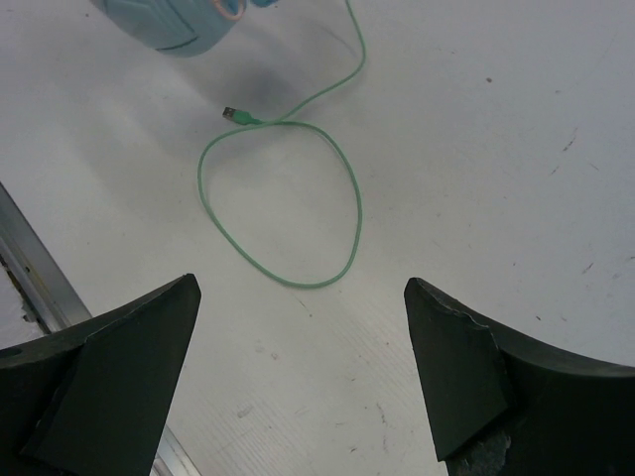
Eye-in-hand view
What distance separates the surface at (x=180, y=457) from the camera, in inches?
About 12.6in
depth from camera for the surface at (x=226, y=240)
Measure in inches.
About 15.3in
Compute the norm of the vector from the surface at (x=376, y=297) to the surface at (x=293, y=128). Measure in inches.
About 8.2in
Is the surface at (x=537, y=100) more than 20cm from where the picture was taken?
Yes
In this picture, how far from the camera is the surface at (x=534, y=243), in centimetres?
About 36.3cm
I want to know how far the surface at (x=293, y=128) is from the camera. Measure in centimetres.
About 42.9cm
